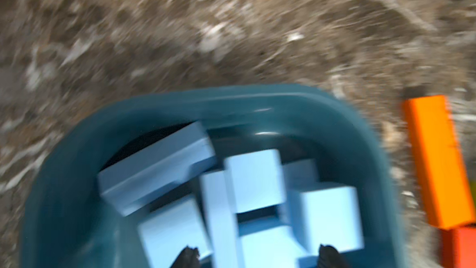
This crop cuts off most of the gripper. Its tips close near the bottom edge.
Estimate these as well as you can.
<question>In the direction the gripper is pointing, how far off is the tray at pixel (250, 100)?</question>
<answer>6.3 cm</answer>
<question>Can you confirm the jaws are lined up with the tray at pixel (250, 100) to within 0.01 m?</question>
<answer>no</answer>
